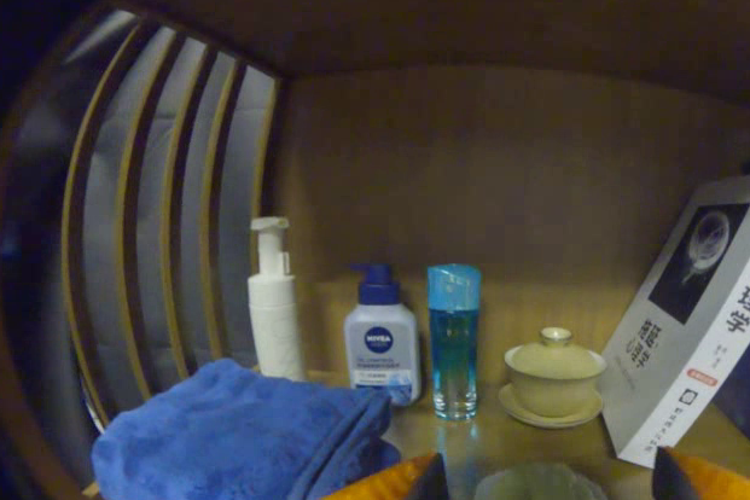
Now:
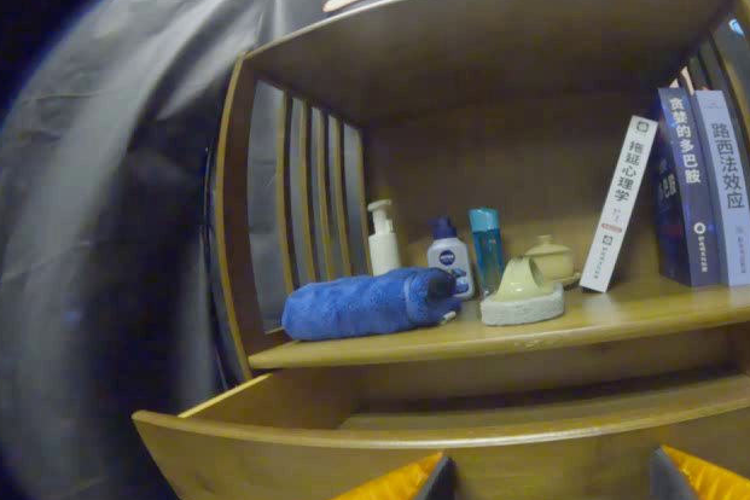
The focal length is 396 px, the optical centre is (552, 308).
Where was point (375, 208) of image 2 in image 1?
[264, 227]
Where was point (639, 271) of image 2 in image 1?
hidden
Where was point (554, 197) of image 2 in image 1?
[575, 248]
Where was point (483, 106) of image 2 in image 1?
[492, 68]
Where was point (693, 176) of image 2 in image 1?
out of view
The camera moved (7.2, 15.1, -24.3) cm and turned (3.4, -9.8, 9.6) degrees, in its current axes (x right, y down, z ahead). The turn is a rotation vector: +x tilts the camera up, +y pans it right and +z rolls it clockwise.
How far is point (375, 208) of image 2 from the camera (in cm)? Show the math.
In image 1: (264, 227)
Lens distortion: too large to triangulate
Depth ≈ 52.8 cm
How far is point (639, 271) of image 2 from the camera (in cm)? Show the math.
In image 1: hidden, so can't triangulate
Depth ≈ 61.9 cm
